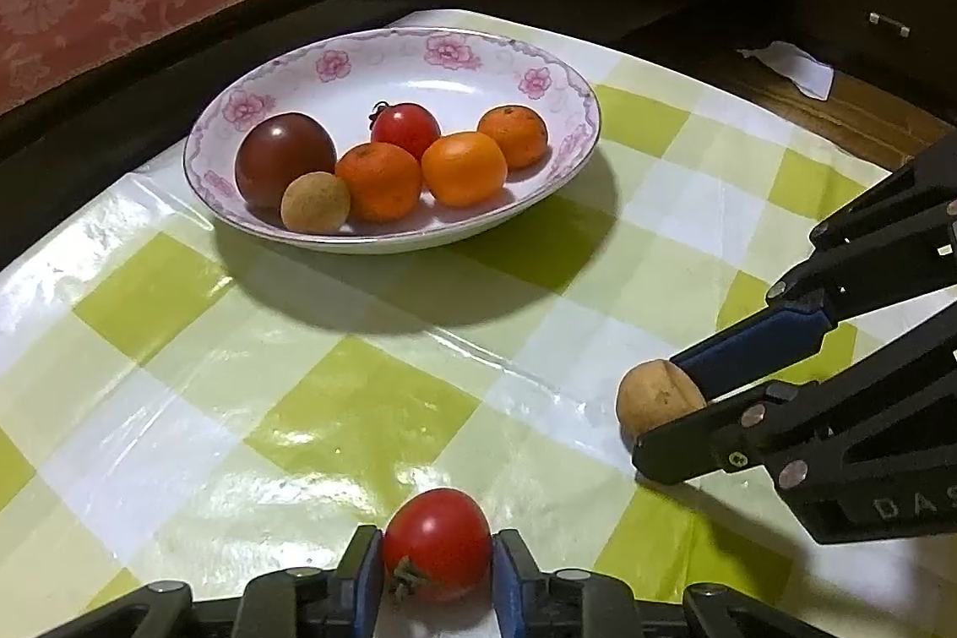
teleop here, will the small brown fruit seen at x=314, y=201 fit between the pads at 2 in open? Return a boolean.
true
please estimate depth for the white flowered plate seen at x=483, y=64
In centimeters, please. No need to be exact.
roughly 30 cm
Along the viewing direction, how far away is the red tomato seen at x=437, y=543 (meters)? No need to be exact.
roughly 0.15 m
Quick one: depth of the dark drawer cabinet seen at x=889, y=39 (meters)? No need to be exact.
roughly 0.90 m
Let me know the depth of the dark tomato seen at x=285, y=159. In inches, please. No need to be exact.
roughly 9 in
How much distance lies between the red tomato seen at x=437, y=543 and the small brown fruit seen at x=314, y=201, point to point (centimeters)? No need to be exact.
roughly 13 cm
